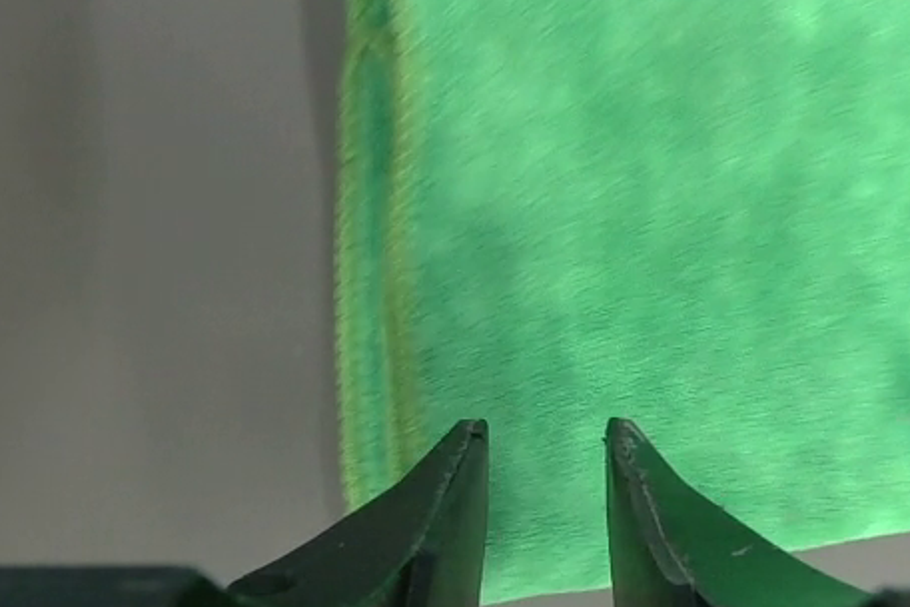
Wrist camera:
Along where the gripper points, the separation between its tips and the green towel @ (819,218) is 6.7 cm.
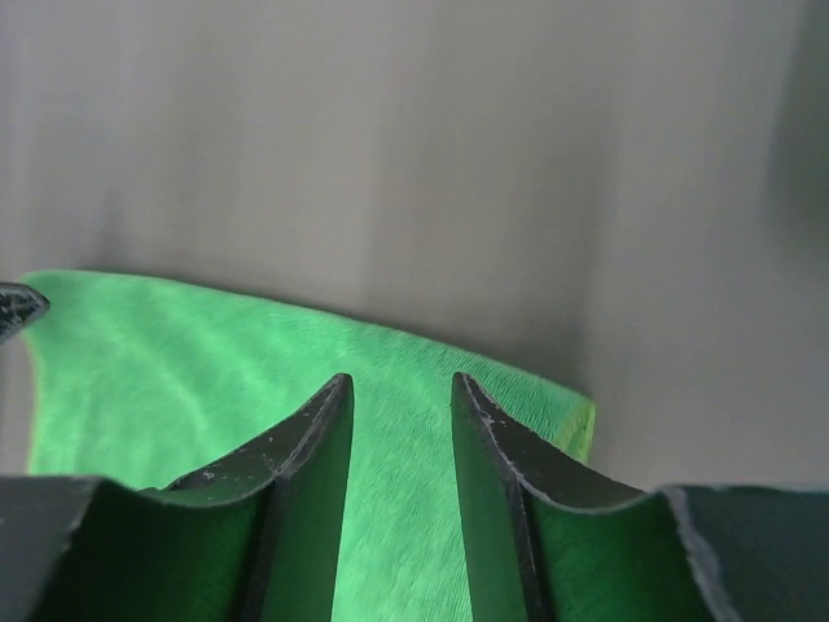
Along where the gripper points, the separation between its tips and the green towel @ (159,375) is 6.4 cm.
